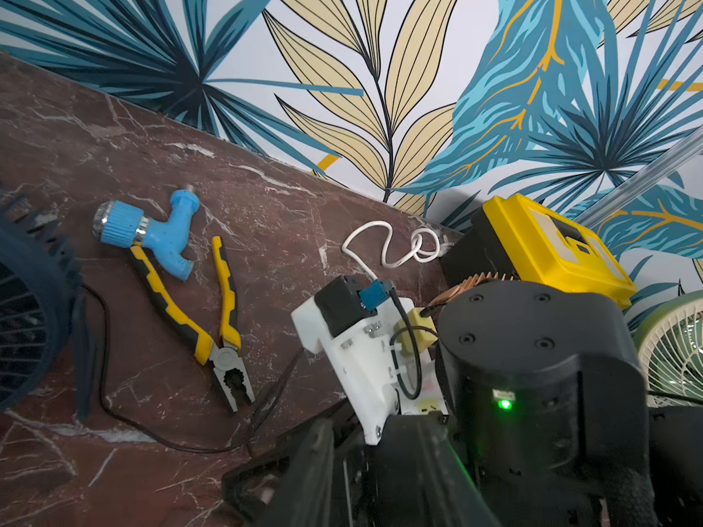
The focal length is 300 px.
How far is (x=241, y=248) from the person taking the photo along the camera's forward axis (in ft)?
1.201

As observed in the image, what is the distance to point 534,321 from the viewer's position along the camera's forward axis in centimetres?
11.3

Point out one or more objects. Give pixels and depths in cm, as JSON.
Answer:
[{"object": "blue tap fitting", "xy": [157, 233], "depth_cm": 29.6}]

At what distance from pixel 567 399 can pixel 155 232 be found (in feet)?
1.098

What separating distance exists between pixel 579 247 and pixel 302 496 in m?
0.580

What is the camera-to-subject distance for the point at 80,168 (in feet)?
1.063

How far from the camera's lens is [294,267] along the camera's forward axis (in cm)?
39.1

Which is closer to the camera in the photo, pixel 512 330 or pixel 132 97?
pixel 512 330

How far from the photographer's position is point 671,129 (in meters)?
0.573

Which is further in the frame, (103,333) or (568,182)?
(568,182)

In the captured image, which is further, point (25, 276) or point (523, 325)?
point (25, 276)

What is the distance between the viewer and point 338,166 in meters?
0.543

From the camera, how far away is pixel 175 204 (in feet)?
1.089

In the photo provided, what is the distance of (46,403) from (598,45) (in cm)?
76.1

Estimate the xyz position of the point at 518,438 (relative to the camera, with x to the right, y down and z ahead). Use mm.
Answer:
(63, 61, 107)

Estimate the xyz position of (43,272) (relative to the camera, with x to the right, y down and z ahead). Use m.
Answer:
(-0.156, 0.004, 0.162)

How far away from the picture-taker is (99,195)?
1.042 ft

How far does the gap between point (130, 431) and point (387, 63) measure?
0.484 meters
